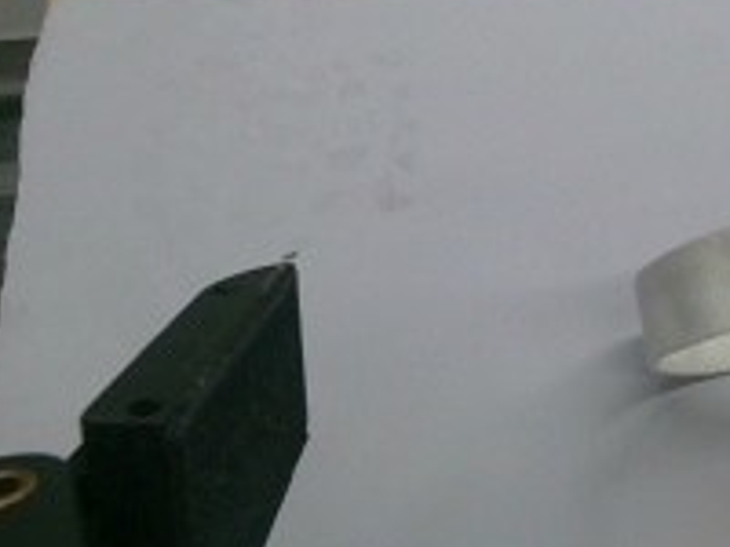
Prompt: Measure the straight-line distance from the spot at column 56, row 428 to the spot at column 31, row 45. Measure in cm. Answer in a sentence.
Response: The estimated distance from the spot at column 31, row 45 to the spot at column 56, row 428 is 131.2 centimetres.

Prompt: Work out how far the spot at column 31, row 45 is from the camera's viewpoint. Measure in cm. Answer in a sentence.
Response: The spot at column 31, row 45 has a depth from the camera of 137.2 centimetres.

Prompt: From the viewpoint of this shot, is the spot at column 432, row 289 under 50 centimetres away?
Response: Yes.

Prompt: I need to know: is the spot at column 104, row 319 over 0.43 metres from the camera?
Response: No.

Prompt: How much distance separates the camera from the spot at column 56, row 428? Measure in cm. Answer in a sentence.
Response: The camera is separated from the spot at column 56, row 428 by 21.3 centimetres.

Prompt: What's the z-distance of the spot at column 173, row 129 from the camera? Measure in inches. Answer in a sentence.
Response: The spot at column 173, row 129 is at a depth of 11.9 inches.

